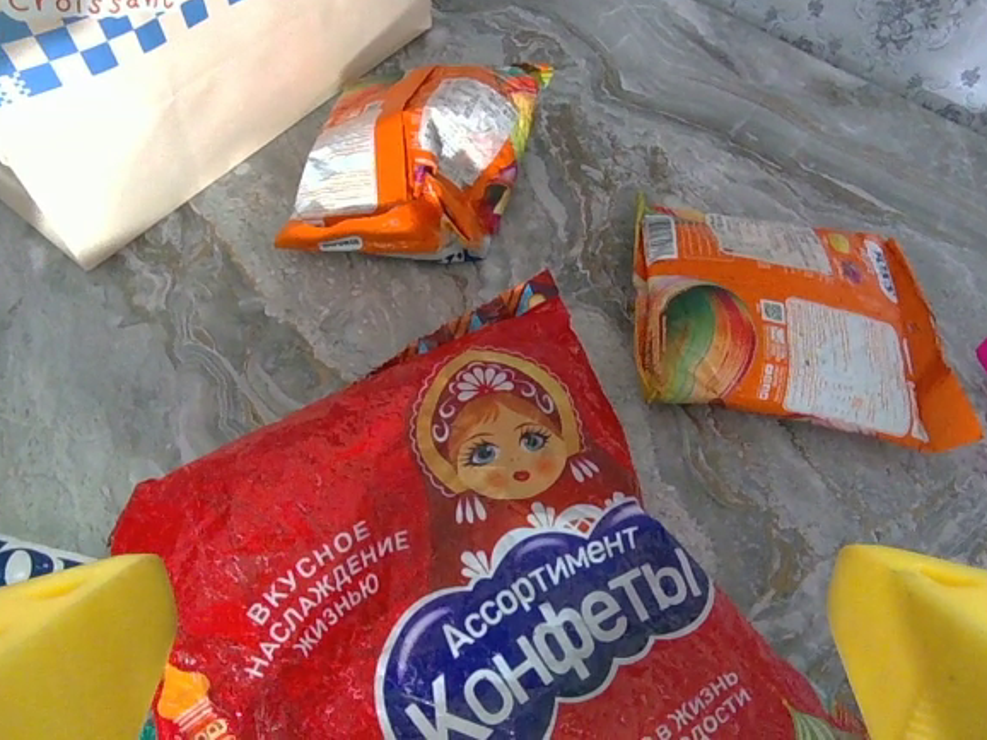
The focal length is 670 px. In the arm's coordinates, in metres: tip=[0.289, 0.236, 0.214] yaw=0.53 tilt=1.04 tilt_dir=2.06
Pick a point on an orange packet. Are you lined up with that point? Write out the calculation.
Orange packet: pixel (764, 317)
Spot straight below the gripper: (475, 693)
Gap right in the picture ≈ 0.136 m
Gap up in the picture ≈ 0.157 m
Picture right, in the arm's axes = (cos(yaw), sin(yaw)) = (cos(0.53), sin(0.53)) = (0.863, 0.506)
Picture up, in the arm's axes = (-sin(yaw), cos(yaw)) = (-0.506, 0.863)
Move = gap right × picture right + gap up × picture up = 0.136 × (0.863, 0.506) + 0.157 × (-0.506, 0.863) = (0.038, 0.204) m
Target = tip + move = (0.289, 0.236) + (0.038, 0.204) = (0.327, 0.440) m
Length of the move = √(0.038² + 0.204²) = 0.208 m
Lined up (within 0.02 m)? 0.208 ≥ 0.02, so no
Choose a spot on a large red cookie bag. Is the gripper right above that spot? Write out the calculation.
Large red cookie bag: pixel (427, 556)
Spot straight below the gripper: (475, 693)
Gap right in the picture ≈ -0.017 m
Gap up in the picture ≈ 0.044 m
Picture right, in the arm's axes = (cos(yaw), sin(yaw)) = (cos(0.53), sin(0.53)) = (0.863, 0.506)
Picture up, in the arm's axes = (-sin(yaw), cos(yaw)) = (-0.506, 0.863)
Move = gap right × picture right + gap up × picture up = -0.017 × (0.863, 0.506) + 0.044 × (-0.506, 0.863) = (-0.037, 0.029) m
Target = tip + move = (0.289, 0.236) + (-0.037, 0.029) = (0.252, 0.265) m
Length of the move = √((-0.037)² + 0.029²) = 0.047 m
Lined up (within 0.02 m)? 0.047 ≥ 0.02, so no
